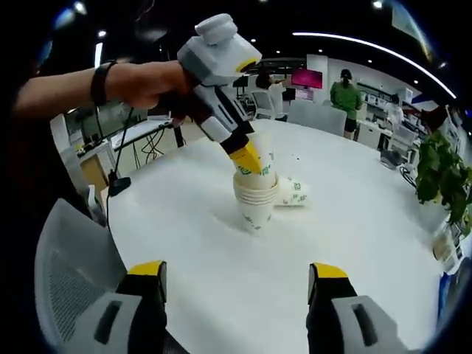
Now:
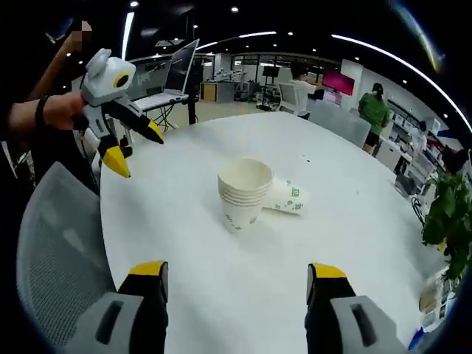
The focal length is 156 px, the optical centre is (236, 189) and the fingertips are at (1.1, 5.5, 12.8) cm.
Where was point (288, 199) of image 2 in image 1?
[292, 193]
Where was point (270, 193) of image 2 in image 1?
[277, 191]
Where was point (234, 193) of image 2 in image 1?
[252, 194]
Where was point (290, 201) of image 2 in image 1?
[295, 195]
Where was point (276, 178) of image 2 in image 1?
[281, 176]
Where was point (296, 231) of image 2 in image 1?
[306, 220]
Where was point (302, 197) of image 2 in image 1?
[303, 190]
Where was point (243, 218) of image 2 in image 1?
[262, 217]
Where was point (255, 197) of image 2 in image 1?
[270, 194]
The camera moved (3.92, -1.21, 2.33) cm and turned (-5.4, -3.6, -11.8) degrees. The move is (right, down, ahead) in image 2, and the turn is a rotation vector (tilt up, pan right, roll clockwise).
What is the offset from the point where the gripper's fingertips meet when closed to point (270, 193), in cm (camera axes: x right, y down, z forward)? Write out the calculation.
Match in image 1: (277, 191)
Lens distortion: small
Without the rotation = (277, 191) rotated by (5.4, 3.6, 11.8) degrees = (288, 186)
Shift in x = 288 - 270 = 18 px
Pixels from centre = 288 - 236 = 52 px
Depth = (focal length * move right - pixels from centre * move ahead) / shift = (156 * 3.92 - 52 * 2.33) / 18 = (611.52 - 121.16) / 18 = 490.36 / 18 = 27.2 cm
Right of the camera ~ 6.1 cm
Down from the camera ~ 0.8 cm
From the fingertips = (right, down, depth) - fingertips = (6.1, 0.8, 27.2) - (1.1, 5.5, 12.8) = (5.0, -4.7, 14.4) cm
Would the fingertips close on that exact spot? no
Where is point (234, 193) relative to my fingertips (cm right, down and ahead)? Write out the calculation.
Match in image 1: (252, 194)
Lens distortion: small
Without the rotation = (252, 194) rotated by (5.4, 3.6, 11.8) degrees = (262, 184)
Shift in x = 262 - 234 = 28 px
Pixels from centre = 262 - 236 = 26 px
Depth = (focal length * move right - pixels from centre * move ahead) / shift = (156 * 3.92 - 26 * 2.33) / 28 = (611.52 - 60.58) / 28 = 550.94 / 28 = 19.7 cm
Right of the camera = (x - centre x) * depth / focal length = (234 - 236) * 19.7 / 156 = -0.3 cm
Down from the camera = (y - centre y) * depth / focal length = (193 - 189) * 19.7 / 156 = 0.5 cm
From the fingertips = (right, down, depth) - fingertips = (-0.3, 0.5, 19.7) - (1.1, 5.5, 12.8) = (-1.4, -5.0, 6.9) cm
Would the fingertips close on that exact spot? no
